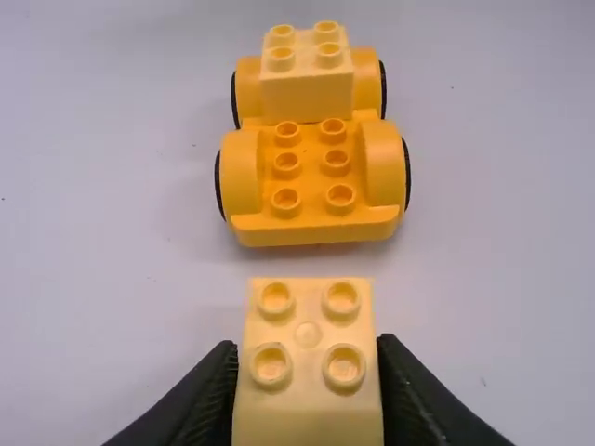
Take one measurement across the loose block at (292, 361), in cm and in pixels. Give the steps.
True size ~ 3.1 cm
Edges: (240, 361), (376, 361)
Size in the image = 376 - 240 = 136 px
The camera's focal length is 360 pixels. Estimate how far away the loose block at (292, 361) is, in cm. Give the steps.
Distance = focal length * true size / size in the image = 360 * 3.1 / 136 = 8.2 cm
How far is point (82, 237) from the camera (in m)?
0.136
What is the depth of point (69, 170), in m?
0.159
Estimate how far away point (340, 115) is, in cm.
13.2
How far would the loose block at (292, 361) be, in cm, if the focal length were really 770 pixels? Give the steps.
Distance = focal length * true size / size in the image = 770 * 3.1 / 136 = 17.6 cm
